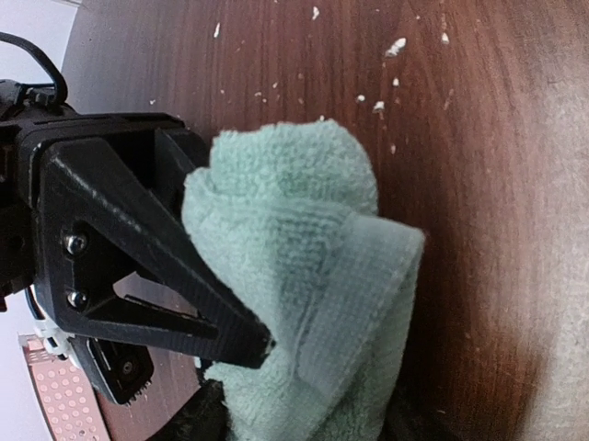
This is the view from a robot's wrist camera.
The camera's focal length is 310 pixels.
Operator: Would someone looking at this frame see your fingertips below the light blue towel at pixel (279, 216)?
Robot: Yes.
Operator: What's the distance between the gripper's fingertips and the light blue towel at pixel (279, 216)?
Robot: 2.5 inches from the fingertips.
